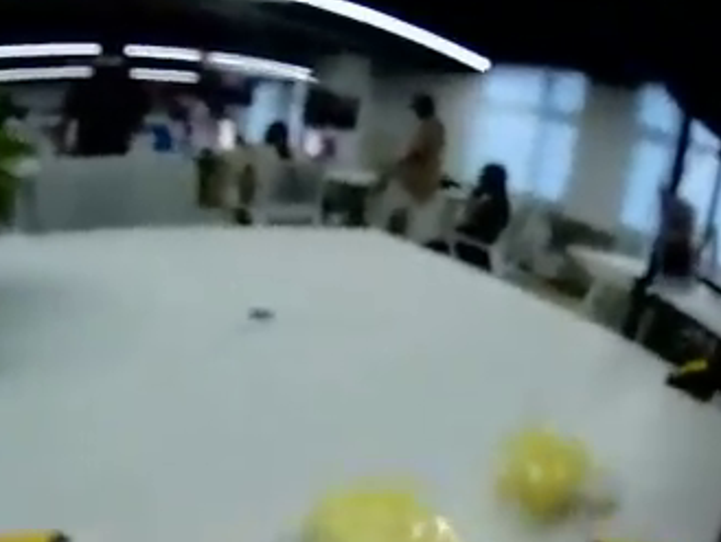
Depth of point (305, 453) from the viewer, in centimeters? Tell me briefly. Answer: Seen from the camera, point (305, 453) lies at a depth of 35.8 cm.
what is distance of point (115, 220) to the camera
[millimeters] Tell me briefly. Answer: In this image, the depth of point (115, 220) is roughly 1081 mm.
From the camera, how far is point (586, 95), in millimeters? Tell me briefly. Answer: Relative to the camera, point (586, 95) sits at a depth of 4103 mm.
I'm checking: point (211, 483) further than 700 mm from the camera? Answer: No
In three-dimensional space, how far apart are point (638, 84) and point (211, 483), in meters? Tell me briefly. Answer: As the crow flies, point (638, 84) to point (211, 483) is 4.855 m.
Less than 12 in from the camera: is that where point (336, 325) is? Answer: No
